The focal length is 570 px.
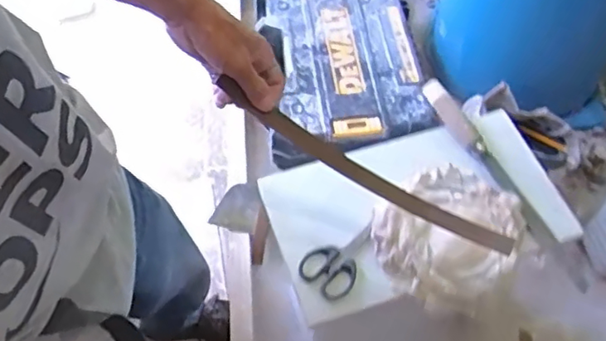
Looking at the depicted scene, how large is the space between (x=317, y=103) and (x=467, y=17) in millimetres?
350

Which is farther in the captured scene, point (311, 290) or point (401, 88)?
point (401, 88)

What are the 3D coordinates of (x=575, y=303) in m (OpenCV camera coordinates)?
(0.500, 0.243, 1.027)

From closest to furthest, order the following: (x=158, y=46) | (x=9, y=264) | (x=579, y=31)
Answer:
(x=9, y=264) < (x=579, y=31) < (x=158, y=46)

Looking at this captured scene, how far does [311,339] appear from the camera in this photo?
96.6 cm

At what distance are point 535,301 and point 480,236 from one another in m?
0.554

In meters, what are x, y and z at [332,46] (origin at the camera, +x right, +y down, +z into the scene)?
(0.058, -0.247, 1.137)

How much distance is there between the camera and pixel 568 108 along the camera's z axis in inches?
46.44

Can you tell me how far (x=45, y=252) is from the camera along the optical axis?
328 millimetres

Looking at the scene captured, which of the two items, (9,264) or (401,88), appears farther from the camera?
(401,88)

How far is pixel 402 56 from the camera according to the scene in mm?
1120

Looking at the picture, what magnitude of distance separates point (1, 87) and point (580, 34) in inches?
39.26

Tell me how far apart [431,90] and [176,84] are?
3.478 ft

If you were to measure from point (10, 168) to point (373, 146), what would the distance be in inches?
20.95

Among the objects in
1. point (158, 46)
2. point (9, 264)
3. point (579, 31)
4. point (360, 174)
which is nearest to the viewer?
point (9, 264)

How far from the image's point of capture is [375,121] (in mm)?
1041

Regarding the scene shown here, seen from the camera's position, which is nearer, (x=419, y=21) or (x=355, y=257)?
(x=355, y=257)

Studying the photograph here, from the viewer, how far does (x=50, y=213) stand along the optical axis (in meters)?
0.319

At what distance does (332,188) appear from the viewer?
2.299 ft

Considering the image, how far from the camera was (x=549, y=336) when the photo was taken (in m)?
0.952

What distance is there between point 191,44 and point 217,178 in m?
1.022

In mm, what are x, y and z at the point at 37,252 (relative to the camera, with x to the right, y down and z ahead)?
(-148, 46, 319)

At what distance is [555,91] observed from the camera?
1.123 m
